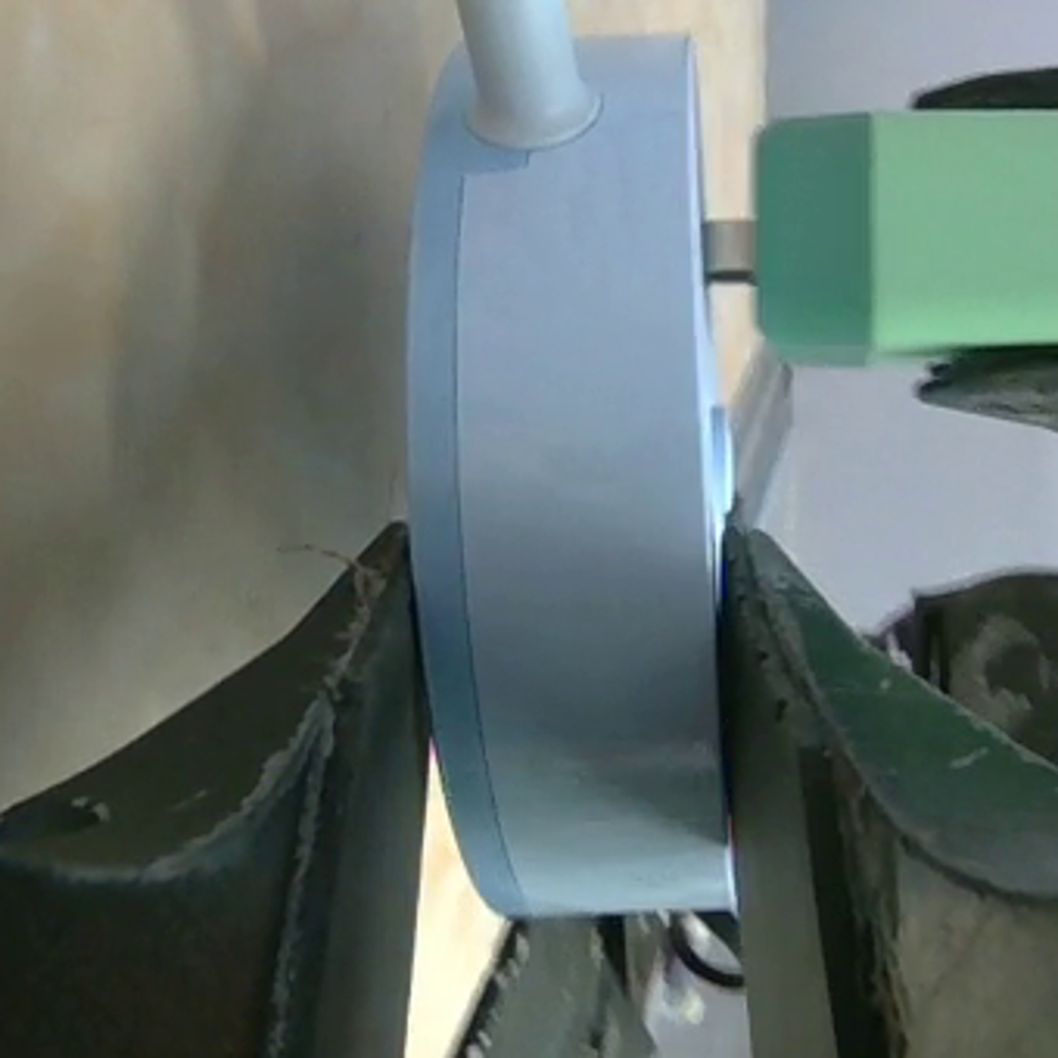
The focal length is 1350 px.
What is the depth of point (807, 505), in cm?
74.5
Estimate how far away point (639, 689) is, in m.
0.12
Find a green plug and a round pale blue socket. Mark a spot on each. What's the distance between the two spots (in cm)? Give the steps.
Green plug: pixel (963, 225), depth ≈ 14.8 cm
Round pale blue socket: pixel (567, 421), depth ≈ 12.4 cm
Difference across the image ≈ 4.8 cm
Depth difference = 14.8 - 12.4 = 2.4 cm
Total distance = √(difference across the image² + depth difference²) = √(4.8² + 2.4²) = 5.4 cm
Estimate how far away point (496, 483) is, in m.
0.12
